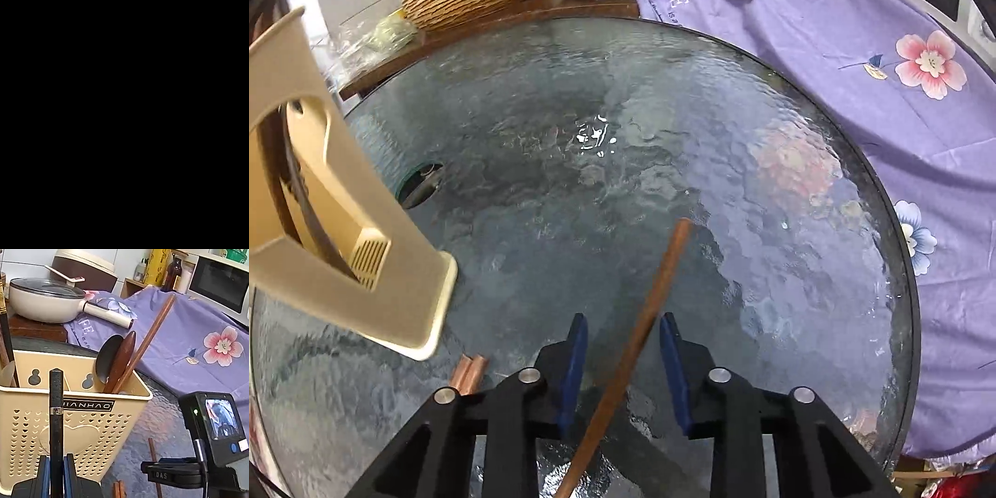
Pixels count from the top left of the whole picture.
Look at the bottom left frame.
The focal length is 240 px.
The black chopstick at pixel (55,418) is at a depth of 9.7 cm.
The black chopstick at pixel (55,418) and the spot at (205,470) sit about 17.9 cm from each other.
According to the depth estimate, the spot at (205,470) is 21.4 cm from the camera.
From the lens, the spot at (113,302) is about 87.2 cm away.
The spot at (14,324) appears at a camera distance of 70.7 cm.
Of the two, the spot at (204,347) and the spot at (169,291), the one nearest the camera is the spot at (204,347).
